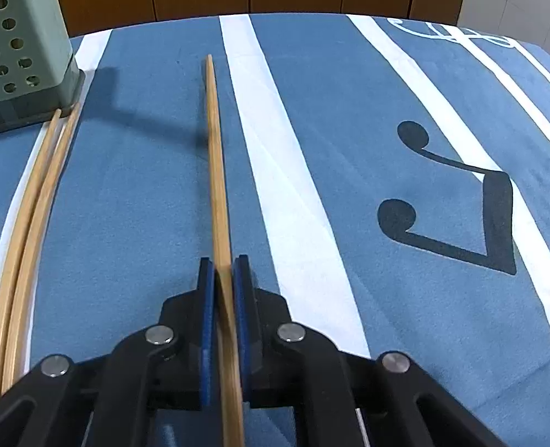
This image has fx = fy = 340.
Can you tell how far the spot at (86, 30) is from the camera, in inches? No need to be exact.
Estimated at 39 inches.
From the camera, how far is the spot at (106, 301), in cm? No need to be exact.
About 12 centimeters from the camera.
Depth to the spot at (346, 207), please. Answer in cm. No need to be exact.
Estimated at 16 centimeters.
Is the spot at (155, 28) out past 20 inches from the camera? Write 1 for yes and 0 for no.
0
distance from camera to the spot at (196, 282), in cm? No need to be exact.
Roughly 13 centimeters from the viewpoint.
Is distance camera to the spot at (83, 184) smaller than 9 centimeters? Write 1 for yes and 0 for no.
0
